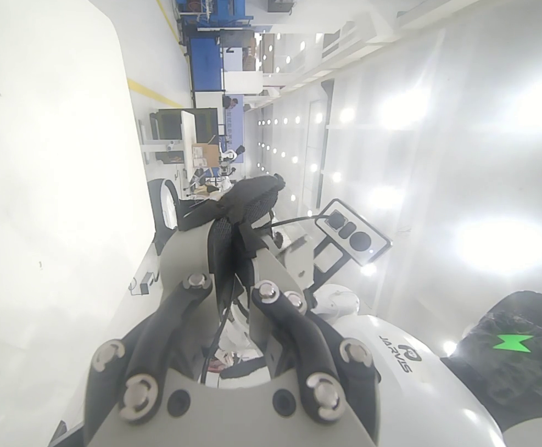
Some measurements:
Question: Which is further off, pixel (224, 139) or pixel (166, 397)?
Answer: Pixel (224, 139)

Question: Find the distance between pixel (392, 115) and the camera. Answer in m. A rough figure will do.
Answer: 5.0 m

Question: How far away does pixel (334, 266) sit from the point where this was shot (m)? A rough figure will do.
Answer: 0.3 m

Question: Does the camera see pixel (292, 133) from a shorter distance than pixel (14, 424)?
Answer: No

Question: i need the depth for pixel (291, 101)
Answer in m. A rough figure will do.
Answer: 6.8 m

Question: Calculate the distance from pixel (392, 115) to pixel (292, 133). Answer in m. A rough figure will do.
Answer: 2.6 m

